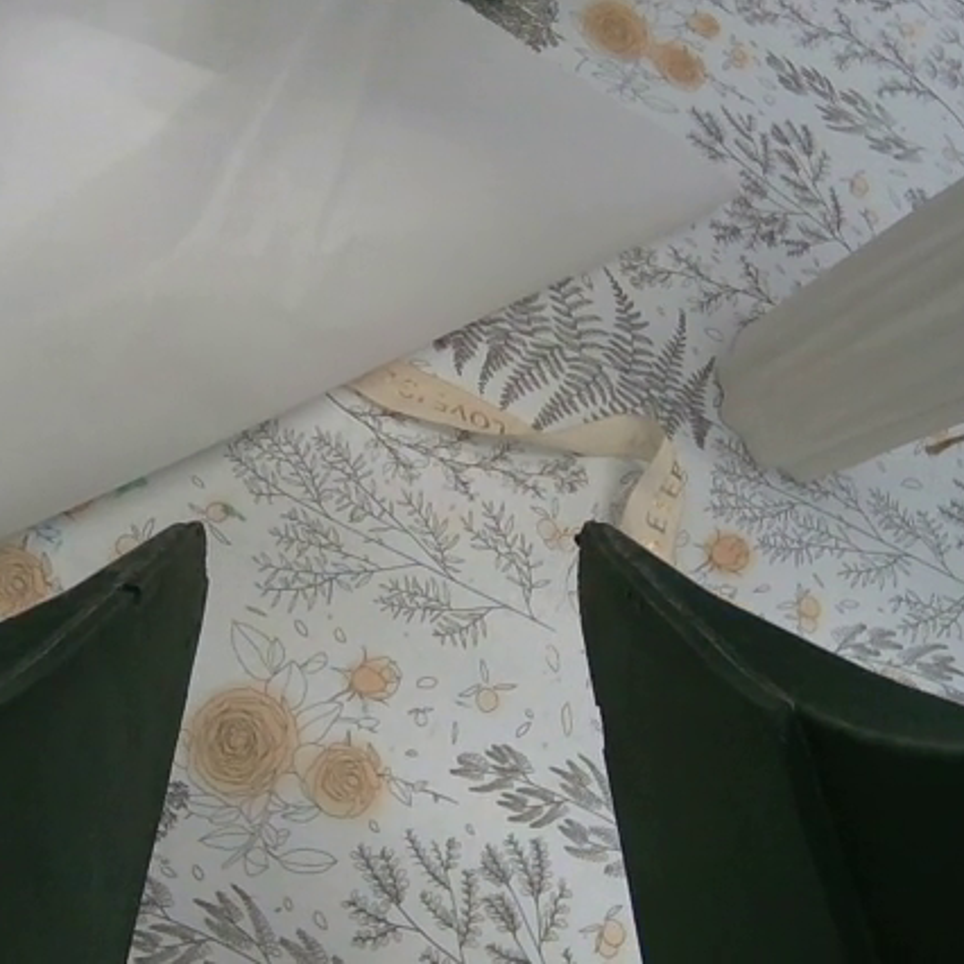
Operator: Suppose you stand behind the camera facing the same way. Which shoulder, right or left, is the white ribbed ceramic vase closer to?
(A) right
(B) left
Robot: (A) right
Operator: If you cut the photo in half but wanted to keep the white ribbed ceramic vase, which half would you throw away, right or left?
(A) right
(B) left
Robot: (B) left
